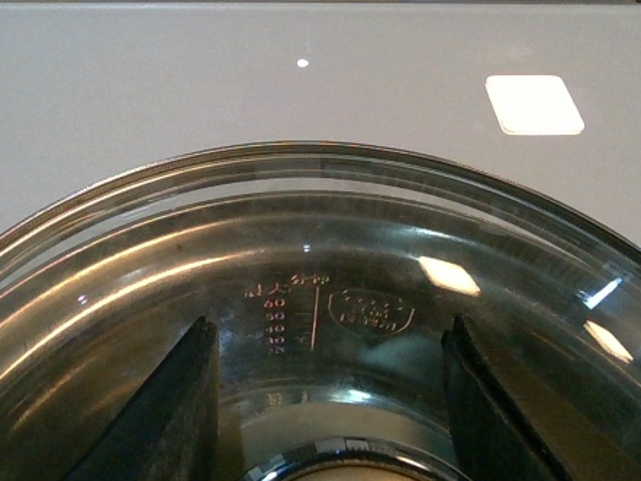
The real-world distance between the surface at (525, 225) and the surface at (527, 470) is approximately 11.3 cm.
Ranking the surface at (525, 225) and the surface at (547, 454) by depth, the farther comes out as the surface at (525, 225).
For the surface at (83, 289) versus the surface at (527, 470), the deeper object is the surface at (83, 289).
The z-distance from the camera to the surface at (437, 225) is 17.9 cm.
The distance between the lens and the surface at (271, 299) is 17.5 cm.
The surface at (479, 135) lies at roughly 41.7 cm from the camera.
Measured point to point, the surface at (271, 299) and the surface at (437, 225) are 5.5 cm apart.
